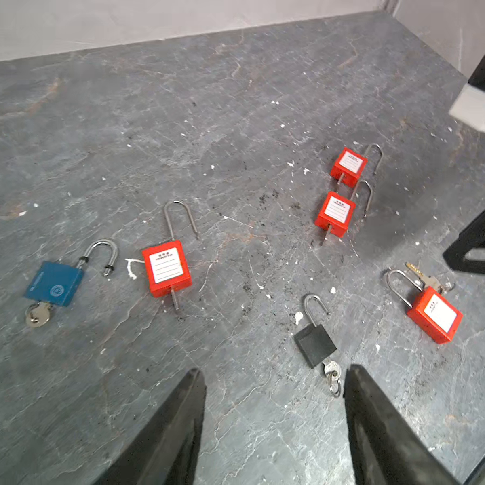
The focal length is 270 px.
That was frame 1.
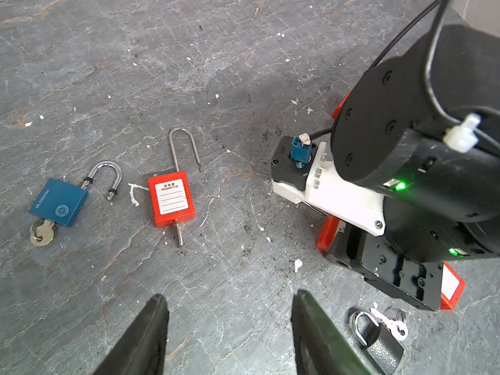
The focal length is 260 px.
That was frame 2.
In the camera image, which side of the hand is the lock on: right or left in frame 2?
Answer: left
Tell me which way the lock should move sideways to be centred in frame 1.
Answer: left
